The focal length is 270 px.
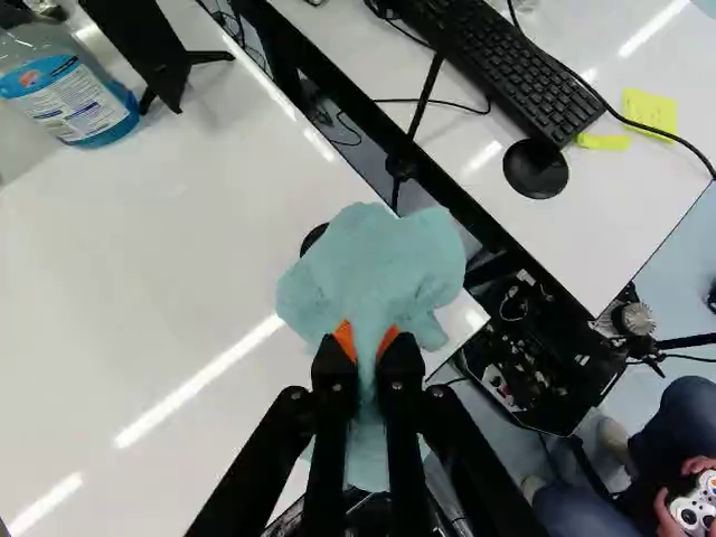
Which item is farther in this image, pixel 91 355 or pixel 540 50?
pixel 540 50

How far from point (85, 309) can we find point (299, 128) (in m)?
0.351

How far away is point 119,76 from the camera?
38.1cm

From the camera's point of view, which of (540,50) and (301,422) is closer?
(301,422)

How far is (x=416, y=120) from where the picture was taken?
1.017 ft

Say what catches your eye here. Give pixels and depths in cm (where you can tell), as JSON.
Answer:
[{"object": "green towel", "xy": [382, 262]}, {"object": "spray bottle", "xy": [73, 102], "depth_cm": 29.4}]

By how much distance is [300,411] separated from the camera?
0.380 ft

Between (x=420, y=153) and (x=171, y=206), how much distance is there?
332mm

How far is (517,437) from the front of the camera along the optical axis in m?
1.014

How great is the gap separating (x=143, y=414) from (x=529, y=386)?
98.9cm

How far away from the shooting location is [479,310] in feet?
1.055

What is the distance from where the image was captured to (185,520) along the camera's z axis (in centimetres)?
27.5

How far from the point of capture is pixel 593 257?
335mm

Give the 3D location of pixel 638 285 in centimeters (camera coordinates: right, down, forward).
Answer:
(116.4, 2.9, 111.8)

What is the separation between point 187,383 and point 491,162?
1.522 ft

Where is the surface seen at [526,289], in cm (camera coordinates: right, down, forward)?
(55.2, 3.5, 91.9)

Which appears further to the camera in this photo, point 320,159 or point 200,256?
point 320,159

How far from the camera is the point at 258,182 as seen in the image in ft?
1.150
